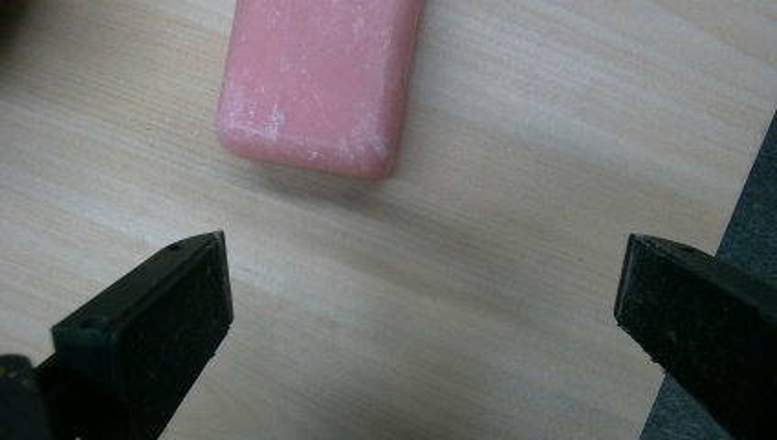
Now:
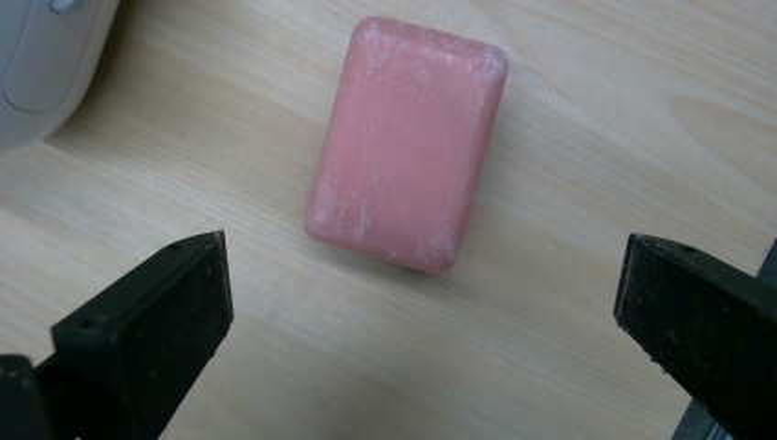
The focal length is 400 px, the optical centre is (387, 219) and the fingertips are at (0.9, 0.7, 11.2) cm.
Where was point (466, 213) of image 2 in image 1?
[394, 101]
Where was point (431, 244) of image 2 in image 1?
[354, 136]
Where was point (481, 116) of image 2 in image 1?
out of view
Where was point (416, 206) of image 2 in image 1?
[333, 94]
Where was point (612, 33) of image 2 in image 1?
out of view
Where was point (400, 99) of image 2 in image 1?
out of view
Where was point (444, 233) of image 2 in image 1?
[368, 122]
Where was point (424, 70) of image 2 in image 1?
out of view
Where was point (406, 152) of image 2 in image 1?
[317, 34]
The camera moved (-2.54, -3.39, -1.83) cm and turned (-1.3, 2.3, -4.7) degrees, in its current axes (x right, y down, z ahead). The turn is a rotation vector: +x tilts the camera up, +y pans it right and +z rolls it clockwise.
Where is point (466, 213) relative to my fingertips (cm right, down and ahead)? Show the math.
In image 1: (394, 101)
Lens distortion: small
With the camera's turn undone = (394, 101) rotated by (1.3, -2.3, 4.7) degrees = (388, 91)
Parallax in y = 91 − 213 = -122 px
Pixels from centre = 91 − 219 = -128 px
Depth = (focal length × move down − pixels from centre × move ahead) ÷ parallax = (400 × (-3.39) − (-128) × (-1.83)) ÷ (-122) = (-1356 − 234.24) ÷ (-122) = -1590.24 ÷ (-122) = 13.0 cm
Right of the camera = (x − centre x) × depth ÷ focal length = (466 − 387) × 13.0 ÷ 400 = 2.6 cm
Down from the camera = (y − centre y) × depth ÷ focal length = (213 − 219) × 13.0 ÷ 400 = -0.2 cm
From the fingertips = (right, down, depth) − fingertips = (2.6, -0.2, 13.0) − (0.9, 0.7, 11.2) = (1.7, -0.9, 1.8) cm
If I closed now, would that point be between the fingertips? no
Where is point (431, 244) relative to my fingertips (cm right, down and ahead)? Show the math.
In image 1: (354, 136)
Lens distortion: small
With the camera's turn undone = (354, 136) rotated by (1.3, -2.3, 4.7) degrees = (345, 123)
Parallax in y = 123 − 244 = -121 px
Pixels from centre = 123 − 219 = -96 px
Depth = (focal length × move down − pixels from centre × move ahead) ÷ parallax = (400 × (-3.39) − (-96) × (-1.83)) ÷ (-121) = (-1356 − 175.68) ÷ (-121) = -1531.68 ÷ (-121) = 12.7 cm
Right of the camera = (x − centre x) × depth ÷ focal length = (431 − 387) × 12.7 ÷ 400 = 1.4 cm
Down from the camera = (y − centre y) × depth ÷ focal length = (244 − 219) × 12.7 ÷ 400 = 0.8 cm
From the fingertips = (right, down, depth) − fingertips = (1.4, 0.8, 12.7) − (0.9, 0.7, 11.2) = (0.5, 0.1, 1.5) cm
If I closed now, would that point be between the fingertips? maybe
